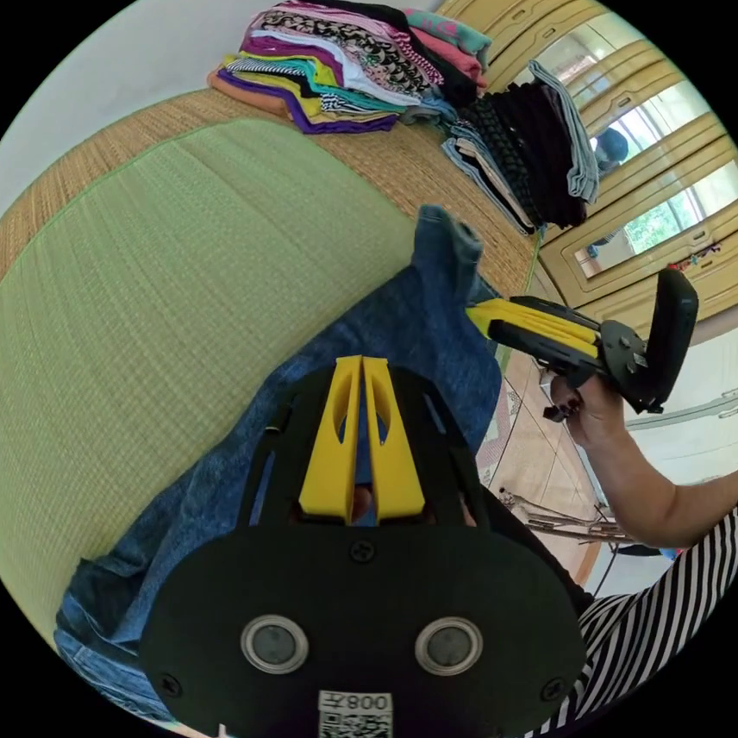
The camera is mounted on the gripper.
(1) From this vantage point, how far off is the point at (509, 417)? Reply in plain English.
Solution: Around 1510 millimetres.
(2) Work out how far the point at (280, 332) is from the camera's viewpoint. Reply in plain English.
Solution: Maybe 299 millimetres.
(3) Checking: how far is the point at (438, 550) from my camera right now? Reply in plain English.
Solution: Roughly 47 millimetres from the viewpoint.
(4) How far is the point at (192, 252) from me, looking through this camera? Reply in plain English.
Solution: About 265 millimetres from the camera.
(5) Report the depth value at the point at (193, 279). Reply in plain English.
Solution: Maybe 260 millimetres.
(6) Depth to the point at (482, 203), please. Reply in plain English.
Solution: Looks like 642 millimetres.
(7) Has the point at (337, 319) got more than 200 millimetres of space between it and the camera?
Solution: Yes.
(8) distance the point at (482, 203) and the point at (509, 417)
Reply in plain English.
Solution: ~1374 millimetres
